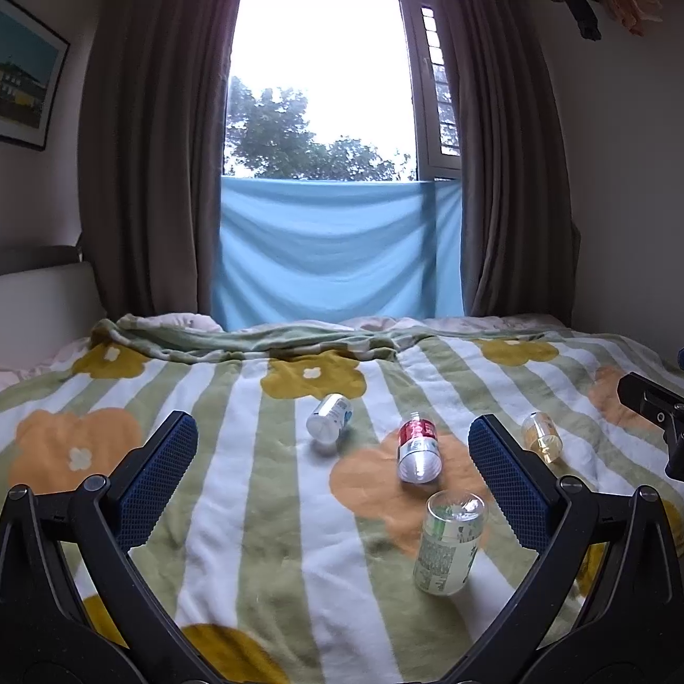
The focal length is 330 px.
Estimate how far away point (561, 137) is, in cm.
98.6
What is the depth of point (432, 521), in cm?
24.3
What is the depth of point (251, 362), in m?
0.843
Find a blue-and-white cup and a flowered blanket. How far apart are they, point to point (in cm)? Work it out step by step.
Blue-and-white cup: at (330, 416), depth ≈ 54.8 cm
Flowered blanket: at (251, 474), depth ≈ 46.8 cm
Difference across the image ≈ 14.8 cm
Depth difference = 54.8 - 46.8 = 8.0 cm
Straight-line distance = sqrt(difference across the image^2 + depth difference^2) = sqrt(14.8^2 + 8.0^2) = 16.8 cm
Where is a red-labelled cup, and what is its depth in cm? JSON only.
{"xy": [418, 448], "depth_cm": 45.6}
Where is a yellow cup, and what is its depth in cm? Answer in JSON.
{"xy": [541, 435], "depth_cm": 43.4}
